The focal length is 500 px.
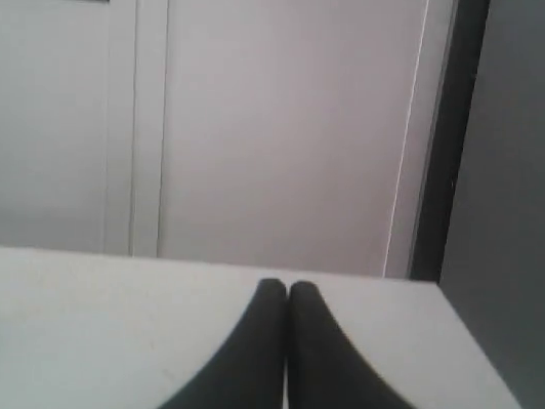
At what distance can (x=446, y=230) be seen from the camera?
1168 millimetres

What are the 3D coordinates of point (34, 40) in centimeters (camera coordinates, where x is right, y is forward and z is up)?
(-50.5, 108.6, 34.9)

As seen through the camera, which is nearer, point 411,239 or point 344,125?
point 344,125

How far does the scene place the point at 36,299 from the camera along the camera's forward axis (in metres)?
0.637

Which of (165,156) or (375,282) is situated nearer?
(375,282)

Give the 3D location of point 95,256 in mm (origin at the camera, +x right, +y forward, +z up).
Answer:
(-262, 767, -77)

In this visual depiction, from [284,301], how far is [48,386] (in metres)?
0.465

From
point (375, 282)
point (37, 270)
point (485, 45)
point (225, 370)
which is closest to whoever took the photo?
point (225, 370)

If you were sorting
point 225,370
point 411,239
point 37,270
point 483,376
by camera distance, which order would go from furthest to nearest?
point 411,239
point 37,270
point 483,376
point 225,370

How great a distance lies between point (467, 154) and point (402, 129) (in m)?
0.158

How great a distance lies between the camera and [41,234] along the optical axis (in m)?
1.214

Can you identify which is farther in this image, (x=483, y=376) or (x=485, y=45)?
(x=485, y=45)

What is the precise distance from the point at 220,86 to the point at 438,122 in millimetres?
500

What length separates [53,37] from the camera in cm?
108.6

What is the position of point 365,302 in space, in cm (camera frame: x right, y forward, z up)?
(12.8, 69.9, -13.5)

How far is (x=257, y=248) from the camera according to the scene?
123.3 cm

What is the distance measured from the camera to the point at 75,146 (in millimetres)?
1157

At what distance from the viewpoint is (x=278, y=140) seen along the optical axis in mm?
1160

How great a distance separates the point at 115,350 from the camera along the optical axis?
552mm

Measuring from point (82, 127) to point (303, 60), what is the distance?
0.517 meters

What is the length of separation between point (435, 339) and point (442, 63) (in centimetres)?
71.4

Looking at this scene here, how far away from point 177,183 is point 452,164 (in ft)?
2.077

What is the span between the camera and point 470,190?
1.059 m
